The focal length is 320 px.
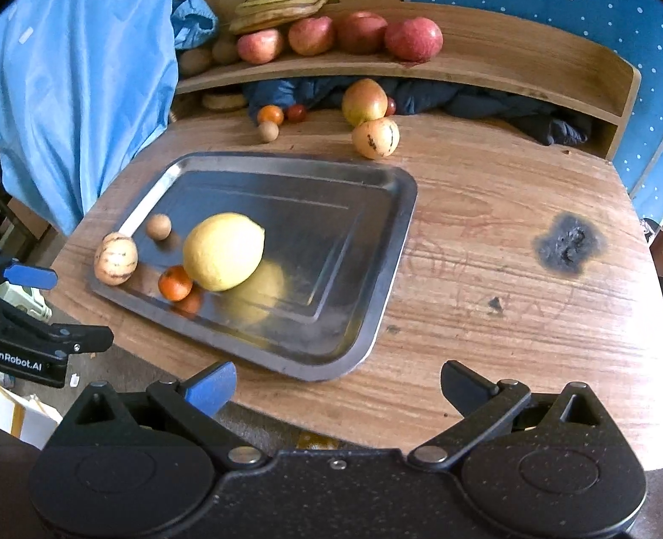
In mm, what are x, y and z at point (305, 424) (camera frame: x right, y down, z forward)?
(-17, 96, 181)

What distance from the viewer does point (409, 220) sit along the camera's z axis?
24.4 cm

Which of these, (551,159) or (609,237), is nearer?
(609,237)

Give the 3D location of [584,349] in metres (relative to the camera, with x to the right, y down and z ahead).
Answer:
(0.183, 0.055, 0.169)

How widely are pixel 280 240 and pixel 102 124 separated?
385 mm

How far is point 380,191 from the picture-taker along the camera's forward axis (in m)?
0.28

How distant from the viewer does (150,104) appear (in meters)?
0.39

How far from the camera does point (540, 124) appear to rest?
0.30 m

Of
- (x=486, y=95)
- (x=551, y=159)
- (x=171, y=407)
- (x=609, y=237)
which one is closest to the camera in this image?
(x=171, y=407)

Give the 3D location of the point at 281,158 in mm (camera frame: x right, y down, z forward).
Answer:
(-53, -117, 318)

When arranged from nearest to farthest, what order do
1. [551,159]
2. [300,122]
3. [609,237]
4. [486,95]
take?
[609,237], [551,159], [486,95], [300,122]

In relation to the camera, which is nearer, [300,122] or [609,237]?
[609,237]

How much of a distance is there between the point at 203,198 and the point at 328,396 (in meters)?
0.25

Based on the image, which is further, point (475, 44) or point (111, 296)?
point (475, 44)

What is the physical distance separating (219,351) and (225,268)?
6.1 cm

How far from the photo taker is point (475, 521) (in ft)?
0.11

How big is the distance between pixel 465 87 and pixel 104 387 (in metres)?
0.43

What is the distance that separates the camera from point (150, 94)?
0.38m

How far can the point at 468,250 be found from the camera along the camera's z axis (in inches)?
9.24

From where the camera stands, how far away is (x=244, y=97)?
1.410ft

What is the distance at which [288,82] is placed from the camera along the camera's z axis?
1.233 feet

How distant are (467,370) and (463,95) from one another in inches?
14.02

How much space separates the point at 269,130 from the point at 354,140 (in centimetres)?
11.8
